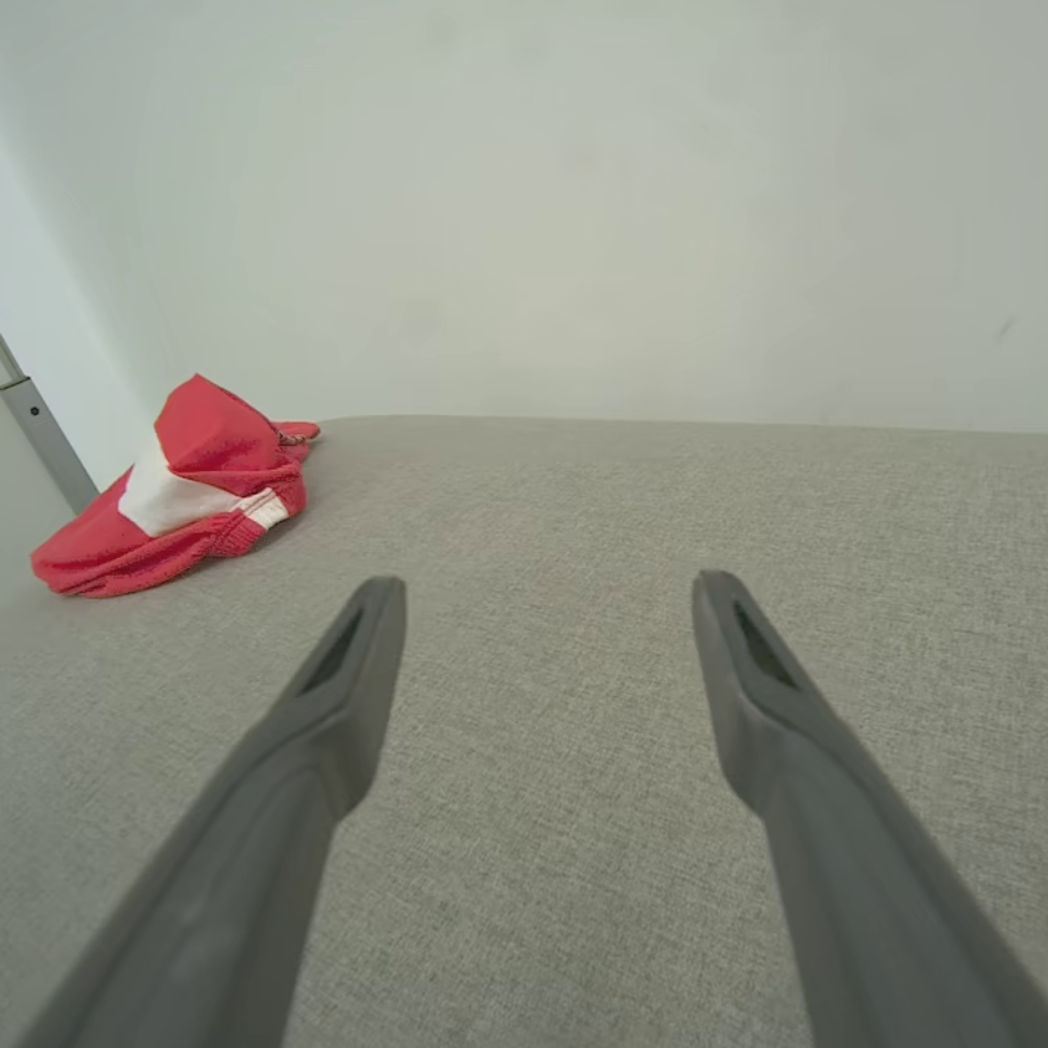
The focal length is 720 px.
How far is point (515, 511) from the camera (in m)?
0.358
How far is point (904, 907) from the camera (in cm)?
6.1
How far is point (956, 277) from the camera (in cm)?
48.3
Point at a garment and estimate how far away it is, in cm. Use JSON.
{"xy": [206, 489], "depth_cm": 38.3}
